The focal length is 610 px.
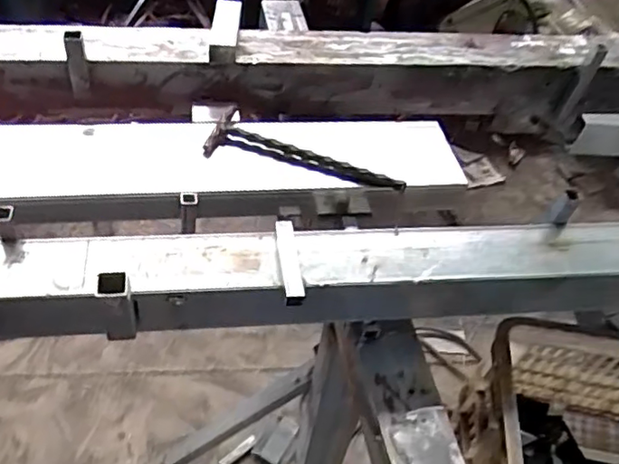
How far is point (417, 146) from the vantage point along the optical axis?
2.830ft

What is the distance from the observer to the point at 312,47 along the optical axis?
3.056ft

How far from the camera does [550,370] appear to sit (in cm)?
85.1

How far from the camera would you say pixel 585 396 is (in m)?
0.888

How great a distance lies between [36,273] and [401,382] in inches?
16.77

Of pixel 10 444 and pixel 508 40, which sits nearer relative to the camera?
pixel 508 40

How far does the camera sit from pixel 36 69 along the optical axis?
851 mm

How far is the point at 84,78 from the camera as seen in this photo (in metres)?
0.866

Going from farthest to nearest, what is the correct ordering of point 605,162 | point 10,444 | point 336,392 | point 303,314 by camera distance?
point 605,162
point 10,444
point 336,392
point 303,314

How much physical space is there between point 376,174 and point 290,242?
0.197 meters

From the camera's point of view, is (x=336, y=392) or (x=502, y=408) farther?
(x=336, y=392)

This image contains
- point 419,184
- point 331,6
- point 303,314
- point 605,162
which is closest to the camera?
point 303,314

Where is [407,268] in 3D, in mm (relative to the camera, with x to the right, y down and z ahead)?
(110, 41, 693)

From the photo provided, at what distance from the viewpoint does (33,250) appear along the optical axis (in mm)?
643

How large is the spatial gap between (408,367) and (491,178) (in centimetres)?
121.1

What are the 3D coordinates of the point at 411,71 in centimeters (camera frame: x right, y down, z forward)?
(15.6, -24.9, 94.9)

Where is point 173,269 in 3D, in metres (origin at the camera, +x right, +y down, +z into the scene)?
(-0.150, 0.041, 0.659)

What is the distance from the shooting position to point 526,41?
1.024 m

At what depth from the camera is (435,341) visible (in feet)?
4.822

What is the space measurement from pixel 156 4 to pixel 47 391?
4.978 feet

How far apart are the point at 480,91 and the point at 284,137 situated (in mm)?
352

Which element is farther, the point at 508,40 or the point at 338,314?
the point at 508,40

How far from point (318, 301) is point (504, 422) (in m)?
0.251
